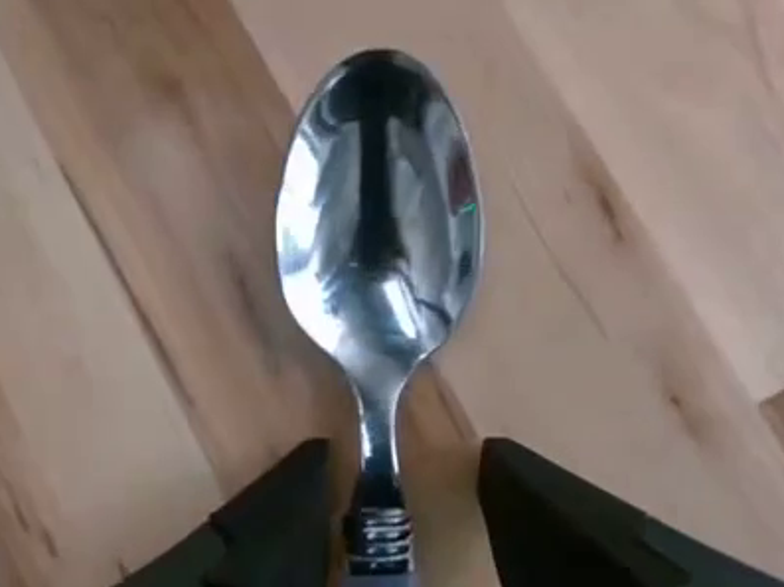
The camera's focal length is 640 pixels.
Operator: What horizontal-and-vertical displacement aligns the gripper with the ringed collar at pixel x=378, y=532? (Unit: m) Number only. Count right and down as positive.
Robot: [-0.007, +0.005]
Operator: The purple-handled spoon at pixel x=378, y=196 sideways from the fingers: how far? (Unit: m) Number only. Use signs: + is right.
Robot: -0.007
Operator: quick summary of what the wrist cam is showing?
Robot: A shiny metal spoon lies on a light wood surface, with its neck between two black gripper fingers.
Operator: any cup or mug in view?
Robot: No, there's no cup or mug in view.
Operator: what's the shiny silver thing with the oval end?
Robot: It's a metal spoon.
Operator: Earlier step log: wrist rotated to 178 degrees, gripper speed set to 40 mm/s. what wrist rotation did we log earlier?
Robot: 178 degrees
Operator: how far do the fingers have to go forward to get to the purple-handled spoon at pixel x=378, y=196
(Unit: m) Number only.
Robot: 0.006
